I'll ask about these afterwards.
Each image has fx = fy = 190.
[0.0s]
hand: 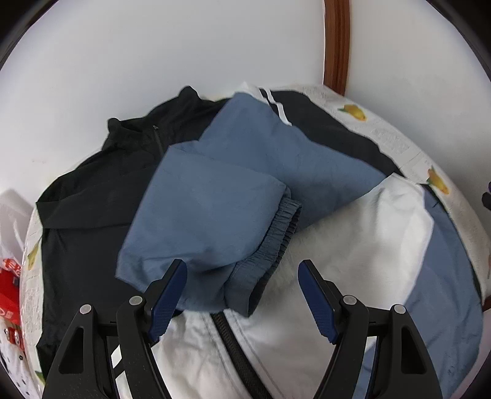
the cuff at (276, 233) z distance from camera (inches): 5.6
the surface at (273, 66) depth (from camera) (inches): 15.0
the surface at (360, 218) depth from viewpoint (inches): 7.2
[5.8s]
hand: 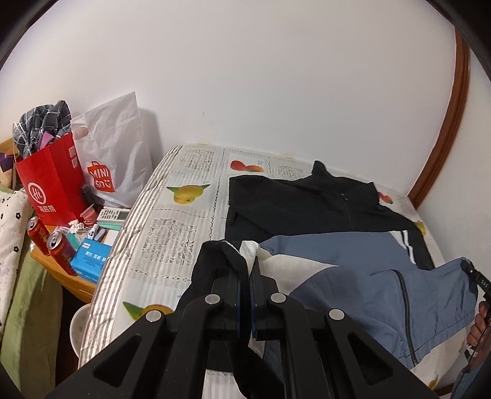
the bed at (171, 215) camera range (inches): 11.9
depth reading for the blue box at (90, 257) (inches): 12.3
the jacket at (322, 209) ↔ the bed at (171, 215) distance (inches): 11.8
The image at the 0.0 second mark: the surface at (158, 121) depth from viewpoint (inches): 13.1
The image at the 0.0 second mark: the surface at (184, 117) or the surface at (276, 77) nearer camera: surface at (184, 117)
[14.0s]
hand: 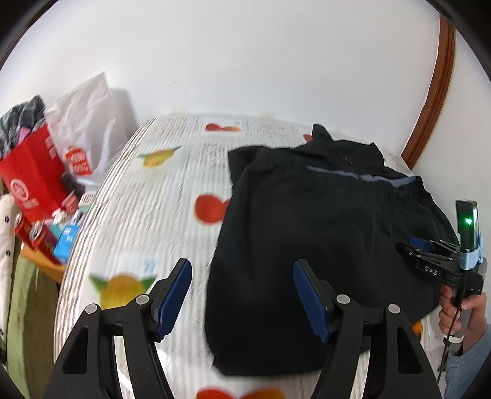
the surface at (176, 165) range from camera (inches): 11.5
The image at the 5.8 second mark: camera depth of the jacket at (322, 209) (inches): 15.1
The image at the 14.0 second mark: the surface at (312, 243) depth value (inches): 8.1
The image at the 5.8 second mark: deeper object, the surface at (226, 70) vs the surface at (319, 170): surface at (319, 170)
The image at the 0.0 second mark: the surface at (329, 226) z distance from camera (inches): 7.1
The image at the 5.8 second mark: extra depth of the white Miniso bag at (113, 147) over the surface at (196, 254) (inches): 4.4
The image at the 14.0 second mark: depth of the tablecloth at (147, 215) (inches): 8.8
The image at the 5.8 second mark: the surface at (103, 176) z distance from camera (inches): 16.2
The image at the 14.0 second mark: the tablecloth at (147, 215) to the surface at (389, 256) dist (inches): 13.2
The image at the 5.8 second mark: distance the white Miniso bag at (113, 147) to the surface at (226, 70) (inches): 13.3
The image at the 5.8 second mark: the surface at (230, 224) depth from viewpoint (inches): 11.9
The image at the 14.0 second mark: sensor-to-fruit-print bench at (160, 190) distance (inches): 9.9
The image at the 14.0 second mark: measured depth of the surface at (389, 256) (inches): 8.1
